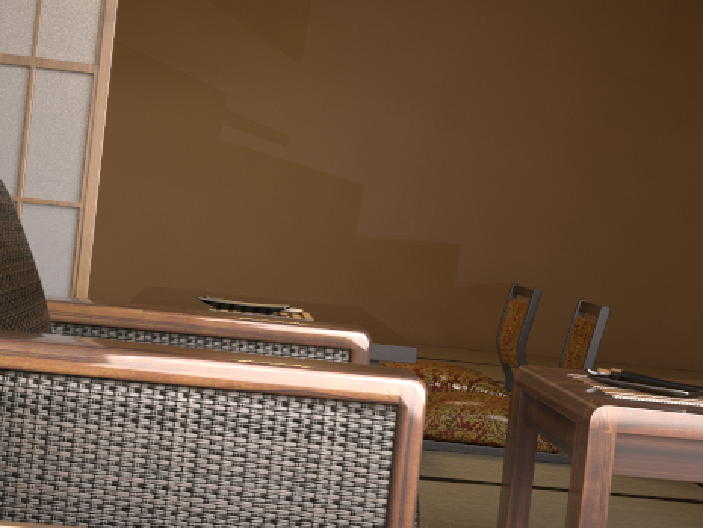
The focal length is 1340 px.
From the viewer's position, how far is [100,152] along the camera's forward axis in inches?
113

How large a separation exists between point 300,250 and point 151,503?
7122mm

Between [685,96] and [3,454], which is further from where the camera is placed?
[685,96]

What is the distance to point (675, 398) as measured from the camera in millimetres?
2104

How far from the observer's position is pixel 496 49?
8.92m

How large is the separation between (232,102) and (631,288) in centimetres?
295

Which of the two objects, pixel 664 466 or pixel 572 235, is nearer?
pixel 664 466

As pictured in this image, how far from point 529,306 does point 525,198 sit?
3.41 meters

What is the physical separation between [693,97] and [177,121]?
3.46m

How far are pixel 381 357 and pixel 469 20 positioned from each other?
503 centimetres

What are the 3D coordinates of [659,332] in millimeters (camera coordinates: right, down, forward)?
(2087, 460, 9080)

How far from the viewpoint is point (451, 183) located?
29.3 ft

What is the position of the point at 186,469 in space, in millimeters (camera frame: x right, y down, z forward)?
(-214, 266, 1744)

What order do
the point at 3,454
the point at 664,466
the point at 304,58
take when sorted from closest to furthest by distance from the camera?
the point at 3,454 → the point at 664,466 → the point at 304,58

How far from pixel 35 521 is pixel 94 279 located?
7134mm

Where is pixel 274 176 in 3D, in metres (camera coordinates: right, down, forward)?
(-0.51, -0.58, 8.83)

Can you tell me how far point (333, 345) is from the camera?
251cm

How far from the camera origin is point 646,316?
29.7 feet

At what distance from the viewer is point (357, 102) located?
885 cm

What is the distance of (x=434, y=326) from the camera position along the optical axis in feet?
29.4

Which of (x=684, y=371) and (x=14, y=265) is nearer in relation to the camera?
(x=14, y=265)

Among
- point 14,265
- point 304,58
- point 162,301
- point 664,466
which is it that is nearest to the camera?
point 664,466

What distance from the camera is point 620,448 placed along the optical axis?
1.95 m
